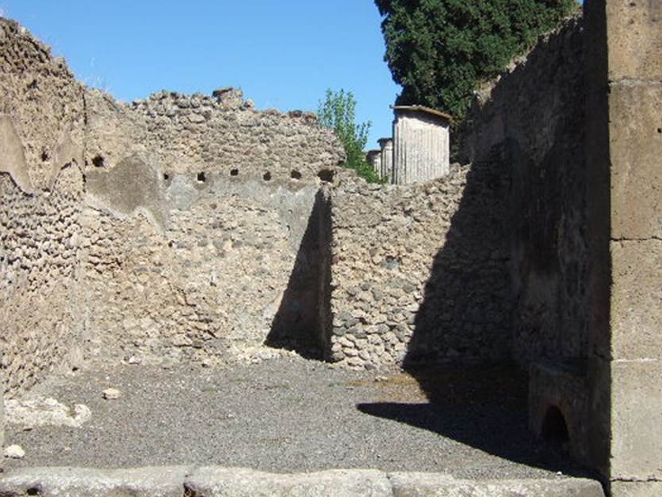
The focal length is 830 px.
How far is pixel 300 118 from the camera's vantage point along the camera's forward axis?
420 inches

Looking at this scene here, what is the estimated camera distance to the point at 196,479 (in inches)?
176

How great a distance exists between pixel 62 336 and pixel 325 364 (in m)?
2.85

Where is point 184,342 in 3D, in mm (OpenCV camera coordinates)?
(-1778, 1140, 9997)

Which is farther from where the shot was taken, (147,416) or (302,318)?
(302,318)

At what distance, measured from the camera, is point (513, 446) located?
5632 mm

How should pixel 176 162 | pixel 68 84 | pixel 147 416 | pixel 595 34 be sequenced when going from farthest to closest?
pixel 176 162, pixel 68 84, pixel 147 416, pixel 595 34

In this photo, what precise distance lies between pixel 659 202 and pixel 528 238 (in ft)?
12.8

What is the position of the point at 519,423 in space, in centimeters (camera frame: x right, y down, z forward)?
(145, 135, 645)

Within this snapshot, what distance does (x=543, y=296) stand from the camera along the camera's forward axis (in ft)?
26.1

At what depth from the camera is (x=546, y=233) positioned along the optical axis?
780 cm

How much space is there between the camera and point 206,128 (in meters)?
10.3

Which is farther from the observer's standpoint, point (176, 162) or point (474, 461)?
point (176, 162)

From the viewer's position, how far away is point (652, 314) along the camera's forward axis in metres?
4.49

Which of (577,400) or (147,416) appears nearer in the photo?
(577,400)

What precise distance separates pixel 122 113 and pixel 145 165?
68 cm

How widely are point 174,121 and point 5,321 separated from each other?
4.01m

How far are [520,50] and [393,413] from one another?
14532 millimetres

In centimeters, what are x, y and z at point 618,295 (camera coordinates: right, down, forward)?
(154, 25, 448)

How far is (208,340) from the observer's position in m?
10.1

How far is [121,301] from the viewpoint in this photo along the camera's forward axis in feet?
32.0

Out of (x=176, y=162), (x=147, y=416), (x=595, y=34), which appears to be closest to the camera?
(x=595, y=34)

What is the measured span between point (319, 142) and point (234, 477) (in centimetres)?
671
